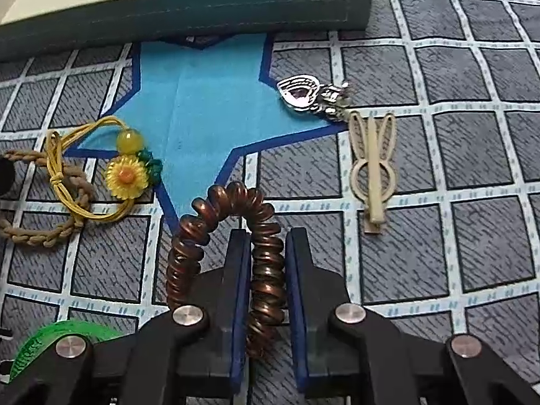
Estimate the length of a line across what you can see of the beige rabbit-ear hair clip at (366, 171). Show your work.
True size ≈ 1.9 cm
Edges: (350, 172), (396, 171)
Size in pixels = √((396 - 350)² + (172 - 171)²) = 46 px
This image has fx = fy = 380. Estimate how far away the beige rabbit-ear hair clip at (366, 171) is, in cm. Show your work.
Distance = focal length × true size / size in pixels = 380 × 1.9 / 46 = 15.7 cm
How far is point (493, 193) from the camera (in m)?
0.14
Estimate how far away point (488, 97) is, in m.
0.16
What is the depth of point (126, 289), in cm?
13.8
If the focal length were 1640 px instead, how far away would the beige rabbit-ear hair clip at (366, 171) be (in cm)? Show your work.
Distance = focal length × true size / size in pixels = 1640 × 1.9 / 46 = 67.7 cm
